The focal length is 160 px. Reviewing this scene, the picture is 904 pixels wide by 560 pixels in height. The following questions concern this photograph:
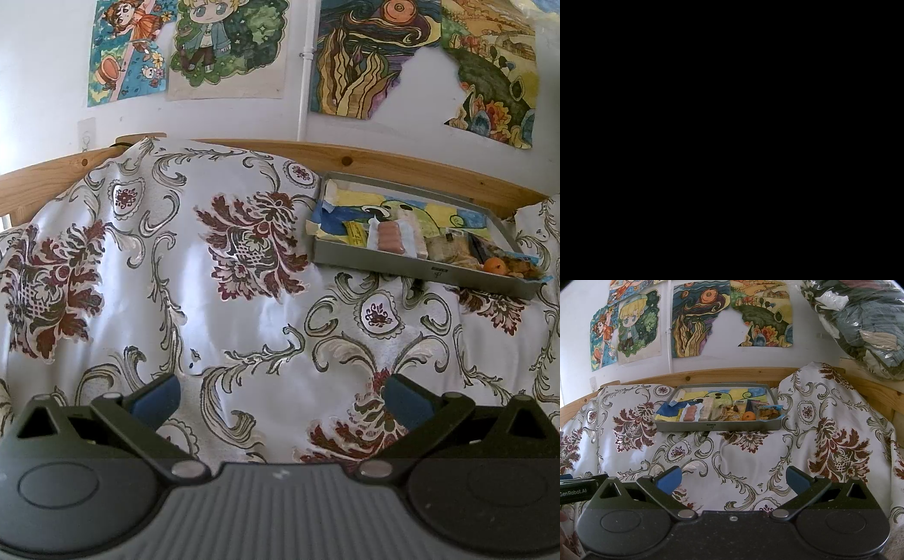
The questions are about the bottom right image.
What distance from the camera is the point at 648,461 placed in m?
0.39

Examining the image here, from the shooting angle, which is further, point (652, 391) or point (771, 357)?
point (771, 357)

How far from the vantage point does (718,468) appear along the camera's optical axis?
356 millimetres

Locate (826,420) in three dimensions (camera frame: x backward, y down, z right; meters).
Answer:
(-0.318, -0.020, 0.207)

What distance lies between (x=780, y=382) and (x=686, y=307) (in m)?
0.52

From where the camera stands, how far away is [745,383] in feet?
2.00

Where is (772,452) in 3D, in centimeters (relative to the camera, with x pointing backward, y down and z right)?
(-36.6, 5.3, 9.1)

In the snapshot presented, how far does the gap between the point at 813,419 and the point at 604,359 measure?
39.42 inches

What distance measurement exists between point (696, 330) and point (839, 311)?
1.814 feet

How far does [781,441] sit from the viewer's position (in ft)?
1.23

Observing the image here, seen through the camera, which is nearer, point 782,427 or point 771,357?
point 782,427

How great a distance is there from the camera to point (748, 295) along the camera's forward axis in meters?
0.51

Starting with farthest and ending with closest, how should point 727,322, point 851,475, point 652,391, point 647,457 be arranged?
point 727,322
point 652,391
point 647,457
point 851,475

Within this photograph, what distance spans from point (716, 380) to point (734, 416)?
0.787 ft

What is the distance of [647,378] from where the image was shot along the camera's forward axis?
60.3 centimetres

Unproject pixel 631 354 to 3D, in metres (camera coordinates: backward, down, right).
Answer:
(-0.604, -0.361, -0.497)

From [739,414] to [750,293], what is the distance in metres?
0.55

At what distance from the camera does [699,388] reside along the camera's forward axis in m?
0.62

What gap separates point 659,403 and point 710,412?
19.6cm

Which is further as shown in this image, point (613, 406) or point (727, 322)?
point (727, 322)

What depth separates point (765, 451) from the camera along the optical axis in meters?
0.36

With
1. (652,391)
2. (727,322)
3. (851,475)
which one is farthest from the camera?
(727,322)

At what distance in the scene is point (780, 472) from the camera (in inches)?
13.38
